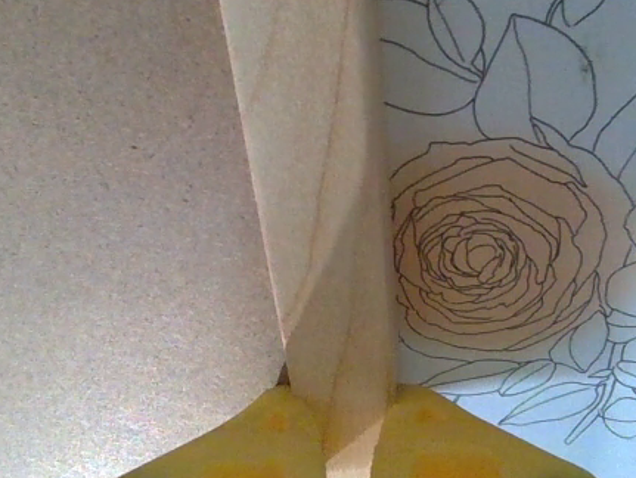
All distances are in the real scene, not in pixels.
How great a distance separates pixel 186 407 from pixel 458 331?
56 millimetres

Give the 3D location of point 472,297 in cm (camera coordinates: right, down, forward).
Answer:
(2.4, 0.9, 9.1)

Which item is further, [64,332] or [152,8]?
[64,332]

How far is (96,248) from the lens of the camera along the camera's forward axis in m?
0.098

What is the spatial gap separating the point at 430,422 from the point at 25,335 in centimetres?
7.9

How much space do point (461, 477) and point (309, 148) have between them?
46 mm

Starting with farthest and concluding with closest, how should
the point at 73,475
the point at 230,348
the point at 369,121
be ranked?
the point at 73,475 > the point at 230,348 > the point at 369,121

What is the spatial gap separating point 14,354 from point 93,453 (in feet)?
0.095

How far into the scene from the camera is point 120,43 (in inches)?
3.04

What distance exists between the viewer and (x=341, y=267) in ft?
0.271

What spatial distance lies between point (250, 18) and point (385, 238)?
35 mm

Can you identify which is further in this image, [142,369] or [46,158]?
[142,369]

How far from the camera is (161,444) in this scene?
0.123m

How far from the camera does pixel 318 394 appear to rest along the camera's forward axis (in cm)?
9.4

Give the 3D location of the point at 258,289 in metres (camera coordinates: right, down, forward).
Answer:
(-0.010, 0.008, 0.097)

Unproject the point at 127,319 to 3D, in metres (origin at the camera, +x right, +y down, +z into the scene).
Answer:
(-0.034, 0.014, 0.106)

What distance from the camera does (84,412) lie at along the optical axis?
0.122 metres

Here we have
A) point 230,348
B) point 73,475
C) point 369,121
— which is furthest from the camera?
point 73,475

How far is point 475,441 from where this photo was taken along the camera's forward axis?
0.074 m

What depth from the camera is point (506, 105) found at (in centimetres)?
7.4

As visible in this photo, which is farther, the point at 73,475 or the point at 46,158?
the point at 73,475

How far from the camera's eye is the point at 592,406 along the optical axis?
0.324 ft
